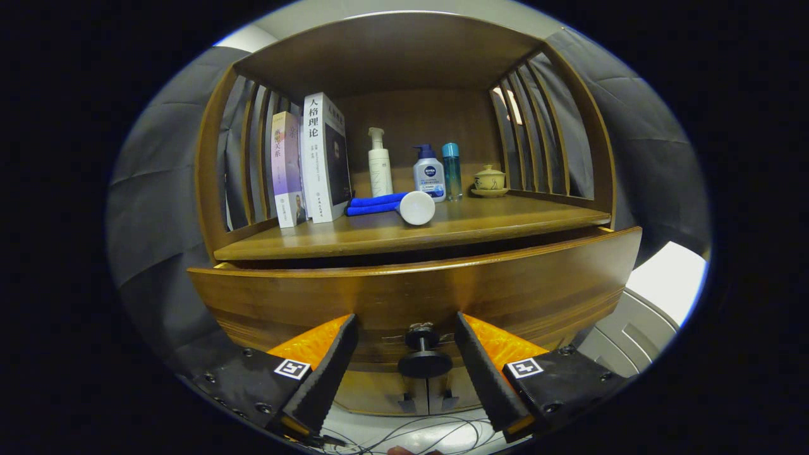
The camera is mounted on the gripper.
Edge to edge, the white tube at (417, 207) spans 3.9 cm.
The distance from the camera to the slim blue bottle at (451, 172) comes out to 41.5 cm.
Of the lidded teacup at (489, 180) and the worktop at (392, 230), the camera is closer to the worktop.
The blue cloth at (374, 202) has a depth from the camera of 35.4 cm.
From the camera's viewpoint, the farther of the white pump bottle at (379, 164) and the white tube at (417, 207) is the white pump bottle.
